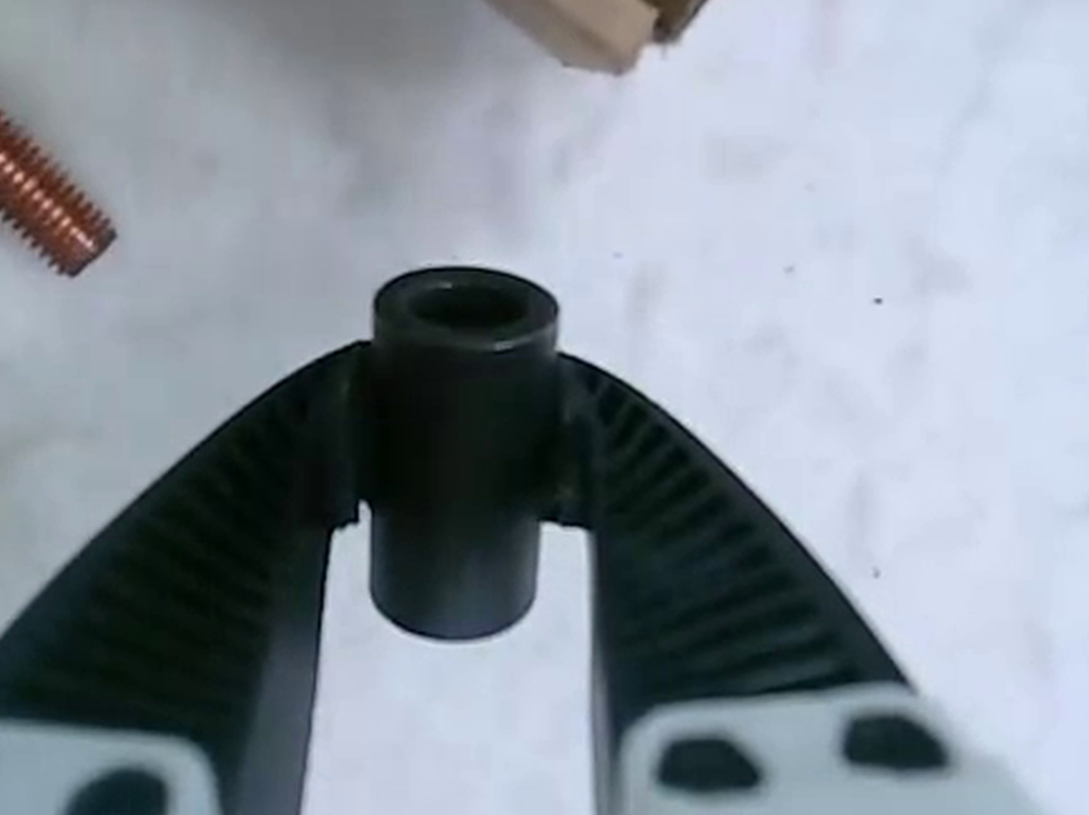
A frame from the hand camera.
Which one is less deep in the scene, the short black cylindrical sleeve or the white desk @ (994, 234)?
The short black cylindrical sleeve
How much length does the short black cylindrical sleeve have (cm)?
3.9 cm
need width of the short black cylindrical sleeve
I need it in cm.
1.8 cm
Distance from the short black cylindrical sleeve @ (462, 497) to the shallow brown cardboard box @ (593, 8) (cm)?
4.9 cm
